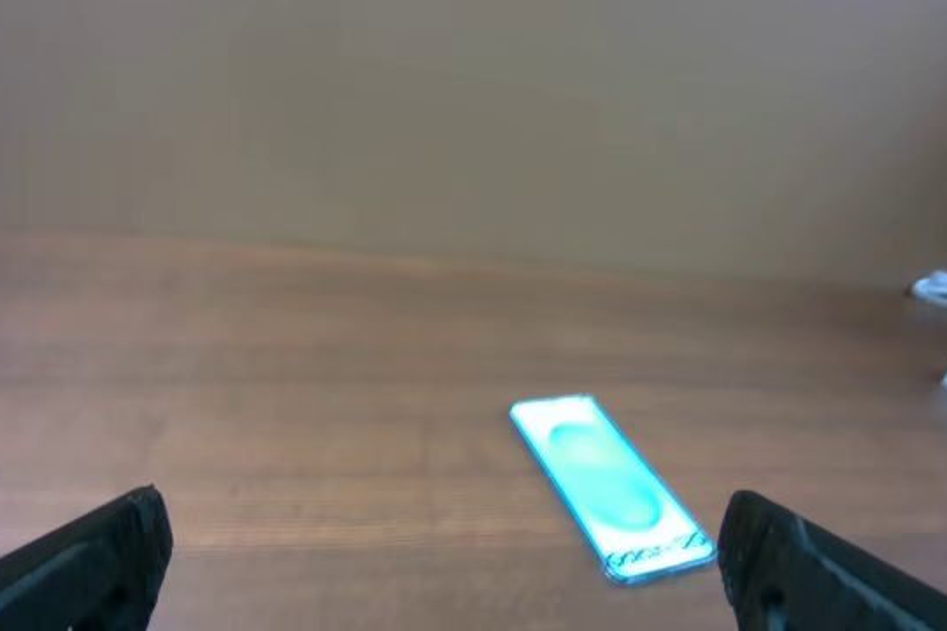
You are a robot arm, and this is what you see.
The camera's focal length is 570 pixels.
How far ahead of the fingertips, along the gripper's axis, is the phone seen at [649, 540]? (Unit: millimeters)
Approximately 160 mm.
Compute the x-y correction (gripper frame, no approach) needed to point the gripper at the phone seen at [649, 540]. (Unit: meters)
You'd move 0.110 m to the right and 0.180 m down.
